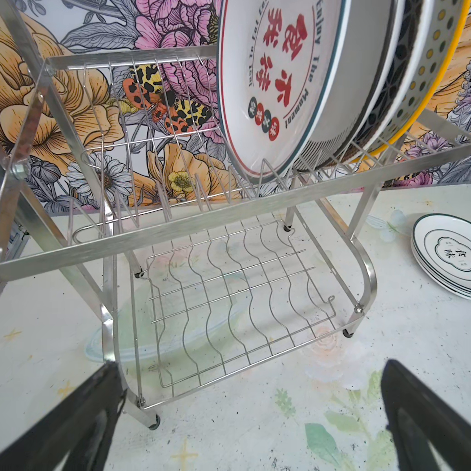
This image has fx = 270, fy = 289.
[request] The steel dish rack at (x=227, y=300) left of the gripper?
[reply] Yes.
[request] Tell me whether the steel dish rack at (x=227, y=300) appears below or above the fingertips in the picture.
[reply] In the picture, the steel dish rack at (x=227, y=300) is above the fingertips.
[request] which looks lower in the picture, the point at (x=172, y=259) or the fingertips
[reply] In the picture, the fingertips appear lower than the point at (x=172, y=259).
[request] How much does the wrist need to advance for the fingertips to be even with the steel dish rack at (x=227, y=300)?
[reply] Around 30.1 centimeters forward.
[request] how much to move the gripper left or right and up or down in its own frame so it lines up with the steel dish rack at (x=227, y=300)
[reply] It's 4.1 centimeters left and 22.7 centimeters down.
